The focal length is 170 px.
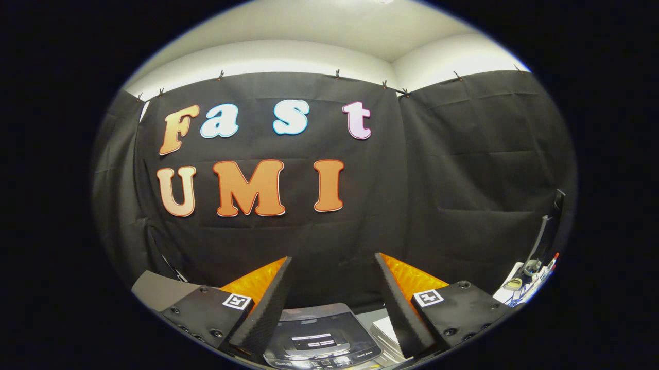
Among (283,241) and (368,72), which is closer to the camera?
(283,241)

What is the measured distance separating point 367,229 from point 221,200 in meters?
0.886

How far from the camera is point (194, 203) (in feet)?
2.345

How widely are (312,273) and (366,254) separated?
1.255 feet

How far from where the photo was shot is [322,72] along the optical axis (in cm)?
102.0

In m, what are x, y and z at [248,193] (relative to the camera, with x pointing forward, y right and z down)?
(0.811, -0.449, 0.010)

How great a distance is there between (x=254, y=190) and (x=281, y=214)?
0.685ft

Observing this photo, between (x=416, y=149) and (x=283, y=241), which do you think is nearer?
(x=283, y=241)

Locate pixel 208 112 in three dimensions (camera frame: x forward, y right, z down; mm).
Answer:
(708, -774, -561)

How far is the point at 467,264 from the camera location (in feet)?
2.324

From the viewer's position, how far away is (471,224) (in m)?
0.720

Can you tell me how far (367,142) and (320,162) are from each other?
35.3 centimetres

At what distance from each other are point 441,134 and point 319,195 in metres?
0.915

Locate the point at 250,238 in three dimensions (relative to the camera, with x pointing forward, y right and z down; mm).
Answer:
(825, -459, 299)

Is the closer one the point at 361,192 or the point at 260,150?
the point at 260,150

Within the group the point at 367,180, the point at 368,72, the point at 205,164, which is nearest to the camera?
the point at 205,164

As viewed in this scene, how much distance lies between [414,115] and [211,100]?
143.9 centimetres

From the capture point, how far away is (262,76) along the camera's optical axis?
79.8 centimetres

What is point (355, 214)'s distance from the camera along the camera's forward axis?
3.268ft

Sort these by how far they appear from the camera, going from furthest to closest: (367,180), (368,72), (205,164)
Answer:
(368,72) > (367,180) > (205,164)

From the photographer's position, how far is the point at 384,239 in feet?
3.408

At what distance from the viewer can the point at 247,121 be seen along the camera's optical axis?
79.9 cm

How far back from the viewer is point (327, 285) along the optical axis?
0.962m
